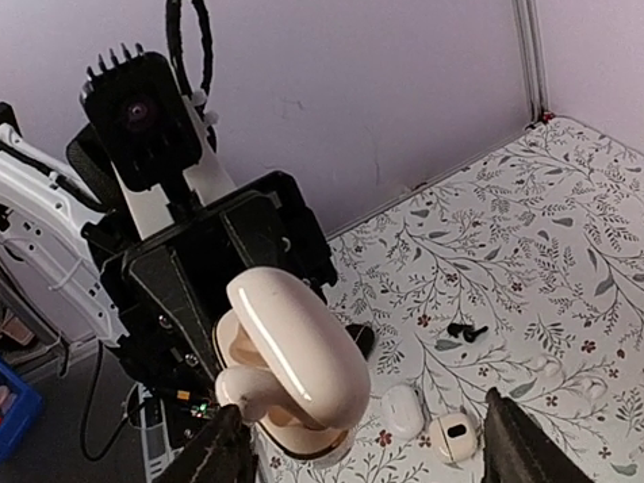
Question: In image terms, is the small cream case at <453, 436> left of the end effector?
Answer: Nope

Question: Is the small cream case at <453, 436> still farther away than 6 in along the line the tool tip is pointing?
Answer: Yep

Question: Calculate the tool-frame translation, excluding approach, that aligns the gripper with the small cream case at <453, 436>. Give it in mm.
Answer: Right 96 mm, down 322 mm

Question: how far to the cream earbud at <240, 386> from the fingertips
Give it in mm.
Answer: 30 mm

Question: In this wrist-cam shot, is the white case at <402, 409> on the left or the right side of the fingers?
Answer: Right

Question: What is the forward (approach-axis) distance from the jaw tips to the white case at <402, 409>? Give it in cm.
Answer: 24.6 cm

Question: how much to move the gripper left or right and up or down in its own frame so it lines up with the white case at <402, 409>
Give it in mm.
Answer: Right 45 mm, down 316 mm

